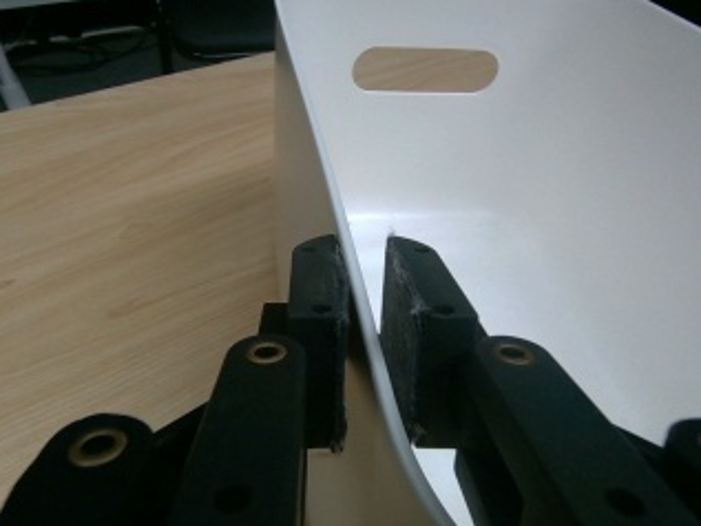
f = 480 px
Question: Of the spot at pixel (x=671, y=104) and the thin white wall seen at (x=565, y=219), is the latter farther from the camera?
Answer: yes

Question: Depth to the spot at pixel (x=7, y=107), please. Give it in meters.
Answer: 1.420

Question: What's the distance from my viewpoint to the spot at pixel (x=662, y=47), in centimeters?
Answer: 23.6

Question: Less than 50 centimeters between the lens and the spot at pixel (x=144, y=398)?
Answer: yes

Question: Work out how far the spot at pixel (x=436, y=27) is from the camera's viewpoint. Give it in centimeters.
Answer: 26.4

